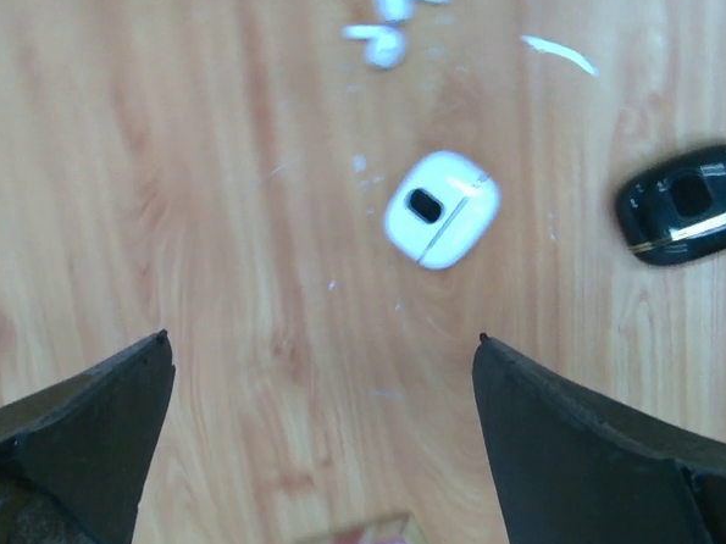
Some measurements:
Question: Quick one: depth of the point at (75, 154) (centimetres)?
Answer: 34.5 centimeters

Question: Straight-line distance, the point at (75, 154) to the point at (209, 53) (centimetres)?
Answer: 12.6 centimeters

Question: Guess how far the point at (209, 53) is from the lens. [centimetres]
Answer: 29.7 centimeters

